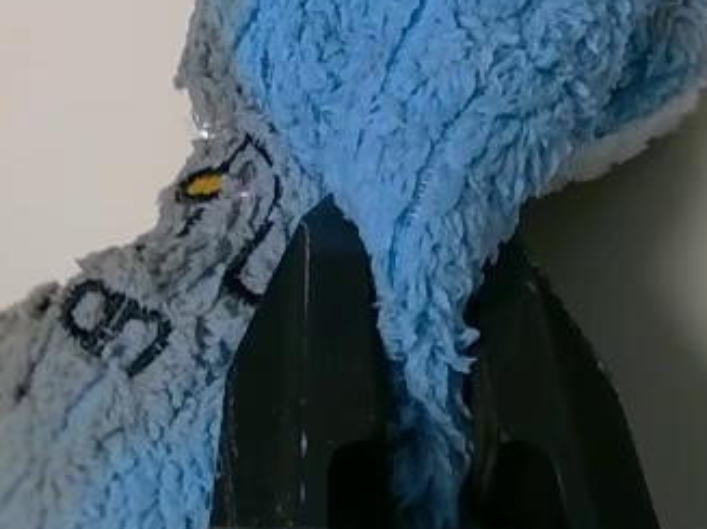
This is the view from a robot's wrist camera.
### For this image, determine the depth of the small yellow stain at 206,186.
129 mm

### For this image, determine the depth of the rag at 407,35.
103 mm

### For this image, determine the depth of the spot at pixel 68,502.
112 mm

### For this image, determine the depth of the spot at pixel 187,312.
118 mm

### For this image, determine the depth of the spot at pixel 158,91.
185 mm

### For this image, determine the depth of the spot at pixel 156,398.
112 mm

